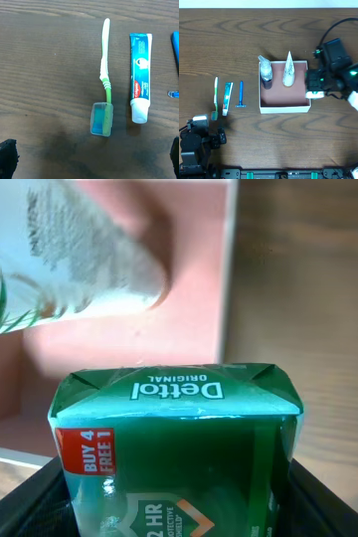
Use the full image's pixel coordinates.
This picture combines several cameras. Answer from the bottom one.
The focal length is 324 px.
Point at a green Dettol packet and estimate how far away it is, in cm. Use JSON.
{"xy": [177, 438], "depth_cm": 6.5}
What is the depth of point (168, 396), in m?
0.067
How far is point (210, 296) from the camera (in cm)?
27.1
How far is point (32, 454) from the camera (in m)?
0.239
